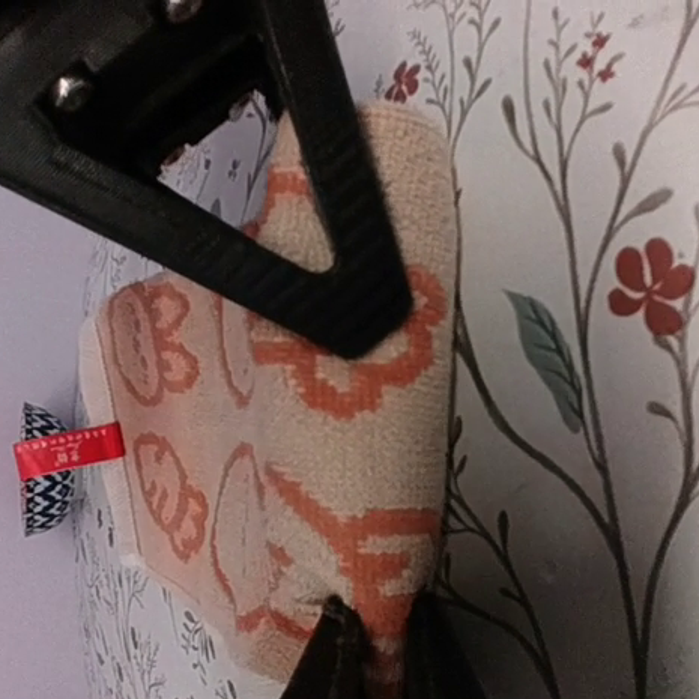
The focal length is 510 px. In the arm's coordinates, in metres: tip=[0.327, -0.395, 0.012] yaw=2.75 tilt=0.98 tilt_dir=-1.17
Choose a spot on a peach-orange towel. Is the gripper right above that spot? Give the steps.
Peach-orange towel: pixel (275, 487)
Where the gripper would land: (418, 602)
Error right in the picture ≈ -0.003 m
Error up in the picture ≈ 0.027 m
Picture right, in the arm's axes = (cos(yaw), sin(yaw)) = (cos(2.75), sin(2.75)) = (-0.924, 0.382)
Picture up, in the arm's axes = (-sin(yaw), cos(yaw)) = (-0.382, -0.924)
Move = error right × picture right + error up × picture up = -0.003 × (-0.924, 0.382) + 0.027 × (-0.382, -0.924) = (-0.008, -0.026) m
Target = tip + move = (0.327, -0.395) + (-0.008, -0.026) = (0.319, -0.421) m
Distance to move = √((-0.008)² + (-0.026)²) = 0.027 m
Lined up (within 0.02 m)? 0.027 ≥ 0.02, so no
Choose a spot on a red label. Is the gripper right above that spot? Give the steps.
Red label: pixel (75, 450)
Where the gripper would land: (418, 602)
Error right in the picture ≈ -0.146 m
Error up in the picture ≈ 0.028 m
Picture right, in the arm's axes = (cos(yaw), sin(yaw)) = (cos(2.75), sin(2.75)) = (-0.924, 0.382)
Picture up, in the arm's axes = (-sin(yaw), cos(yaw)) = (-0.382, -0.924)
Move = error right × picture right + error up × picture up = -0.146 × (-0.924, 0.382) + 0.028 × (-0.382, -0.924) = (0.124, -0.082) m
Target = tip + move = (0.327, -0.395) + (0.124, -0.082) = (0.451, -0.477) m
Distance to move = √(0.124² + (-0.082)²) = 0.149 m
Lined up (within 0.02 m)? 0.149 ≥ 0.02, so no
